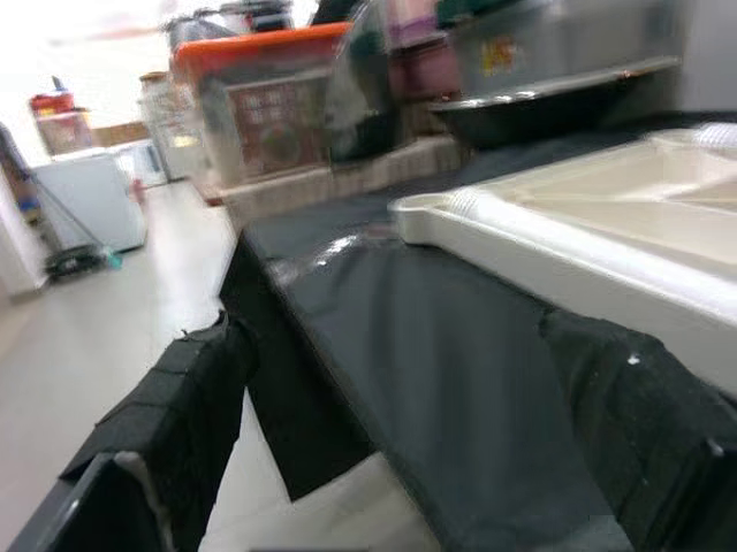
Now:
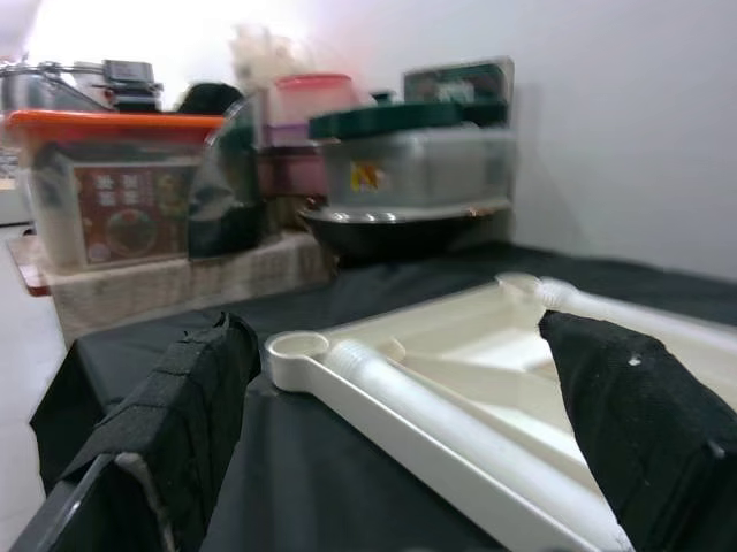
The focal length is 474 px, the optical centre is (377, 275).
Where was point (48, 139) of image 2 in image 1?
[206, 69]
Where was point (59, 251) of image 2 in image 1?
[225, 169]
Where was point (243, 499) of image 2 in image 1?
[368, 311]
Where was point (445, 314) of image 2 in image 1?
[579, 166]
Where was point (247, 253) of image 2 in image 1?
[383, 158]
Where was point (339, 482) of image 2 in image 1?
[454, 299]
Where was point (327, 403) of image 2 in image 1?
[449, 248]
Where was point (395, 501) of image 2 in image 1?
[508, 310]
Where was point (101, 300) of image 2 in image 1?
[262, 209]
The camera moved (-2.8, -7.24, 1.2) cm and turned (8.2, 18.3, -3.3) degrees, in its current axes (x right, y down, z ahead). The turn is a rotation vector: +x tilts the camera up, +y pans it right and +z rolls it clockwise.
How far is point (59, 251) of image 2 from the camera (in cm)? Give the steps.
Same point in image 1: (225, 169)
Lens distortion: small
Without the rotation = (225, 169) rotated by (-8.2, -18.3, 3.3) degrees = (44, 212)
Shift in y = 212 − 251 = -39 px
Pixels from centre = 212 − 275 = -63 px
Depth = (focal length × move down − pixels from centre × move ahead) / shift = (474 × (-7.24) − (-63) × 1.2) / (-39) = (-3431.76 − (-75.6)) / (-39) = -3356.16 / (-39) = 86.1 cm
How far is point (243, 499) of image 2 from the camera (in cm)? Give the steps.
Same point in image 1: (368, 311)
Lens distortion: small
Without the rotation = (368, 311) rotated by (-8.2, -18.3, 3.3) degrees = (204, 380)
Shift in y = 380 − 499 = -119 px
Pixels from centre = 380 − 275 = 105 px
Depth = (focal length × move down − pixels from centre × move ahead) / shift = (474 × (-7.24) − 105 × 1.2) / (-119) = (-3431.76 − 126) / (-119) = -3557.76 / (-119) = 29.9 cm
